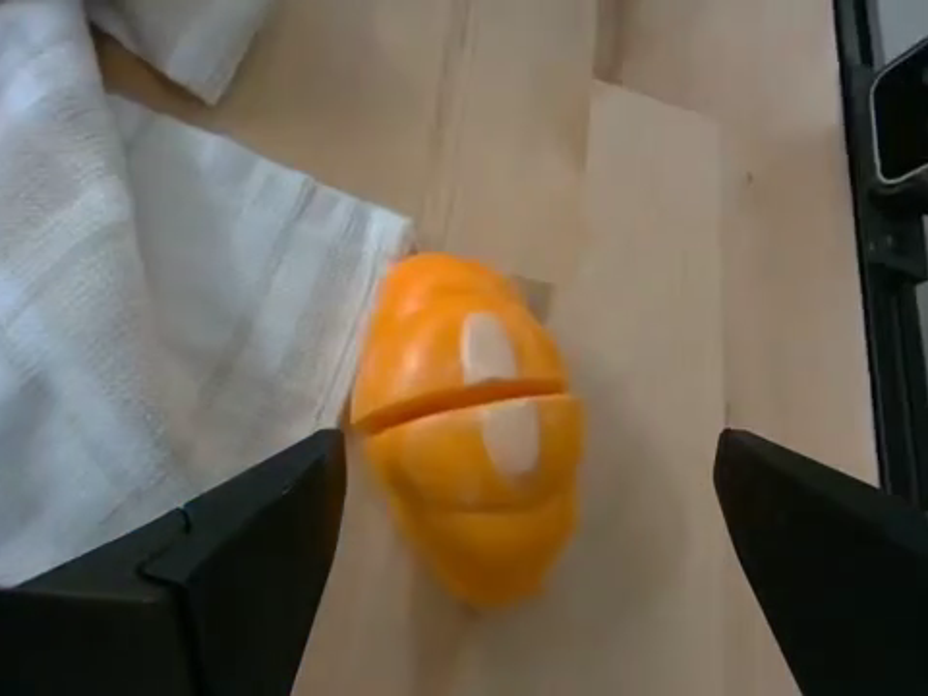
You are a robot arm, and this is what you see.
Measured along the approach axis, the fingertips are short of the small orange plastic toy fruit by 0.6 centimetres.
Compared with the jaws, the small orange plastic toy fruit is off to the left.
